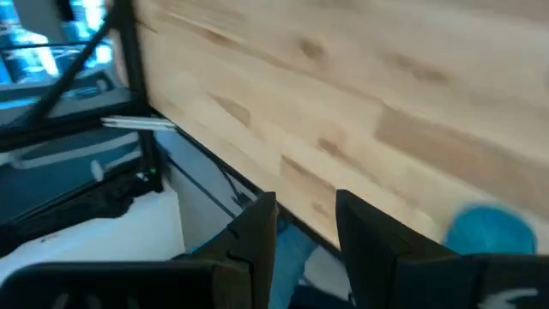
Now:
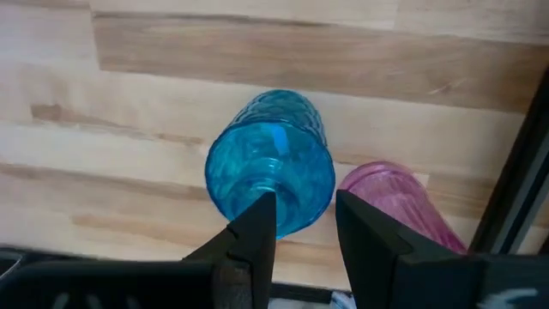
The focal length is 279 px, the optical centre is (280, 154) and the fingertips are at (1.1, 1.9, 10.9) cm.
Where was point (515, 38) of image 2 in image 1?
out of view
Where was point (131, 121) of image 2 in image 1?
[376, 172]
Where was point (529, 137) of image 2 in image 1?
out of view
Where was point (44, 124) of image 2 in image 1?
[322, 151]
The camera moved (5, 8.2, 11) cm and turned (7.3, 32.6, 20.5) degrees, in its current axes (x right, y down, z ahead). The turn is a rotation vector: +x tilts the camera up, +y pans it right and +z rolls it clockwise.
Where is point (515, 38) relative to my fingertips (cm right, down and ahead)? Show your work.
Same point in image 1: out of view, so can't triangulate
Depth ≈ 17.5 cm
Right of the camera ≈ 14.9 cm
Down from the camera ≈ -7.4 cm
From the fingertips = (right, down, depth) - fingertips = (14.9, -7.4, 17.5) - (1.1, 1.9, 10.9) = (13.8, -9.3, 6.6) cm
Between the fingers? no
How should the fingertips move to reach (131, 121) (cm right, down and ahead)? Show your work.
Same point in image 1: (376, 172)
Lens distortion: small
With the camera's turn undone = (376, 172) rotated by (-7.3, -32.6, -20.5) degrees = (223, 201)
Disparity in x = 223 - 131 = 92 px
Pixels from centre = 223 - 280 = -57 px
Depth = (focal length · move right - pixels from centre · move ahead) / disparity = (279 · 5 - (-57) · 11) / 92 = (1395 - (-627)) / 92 = 2022 / 92 = 22.0 cm
Right of the camera = (x - centre x) · depth / focal length = (131 - 280) · 22.0 / 279 = -11.7 cm
Down from the camera = (y - centre y) · depth / focal length = (121 - 154) · 22.0 / 279 = -2.6 cm
From the fingertips = (right, down, depth) - fingertips = (-11.7, -2.6, 22.0) - (1.1, 1.9, 10.9) = (-12.8, -4.5, 11.1) cm
Between the fingers? no
